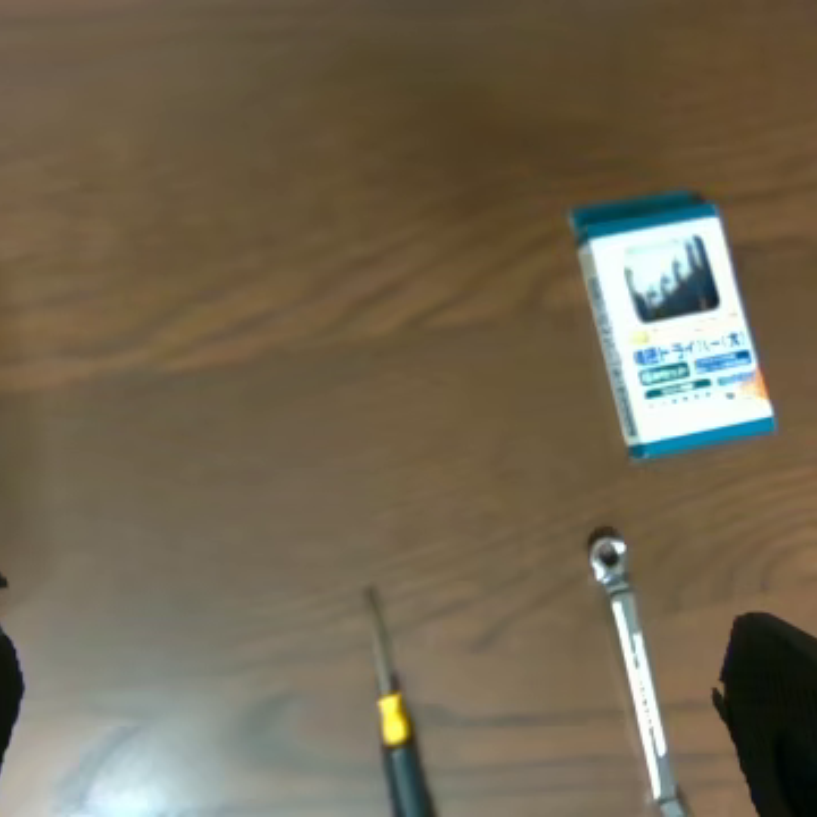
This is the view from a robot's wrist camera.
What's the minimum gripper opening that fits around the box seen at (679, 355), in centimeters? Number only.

7.9

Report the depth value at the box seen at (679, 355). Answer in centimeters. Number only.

39.7

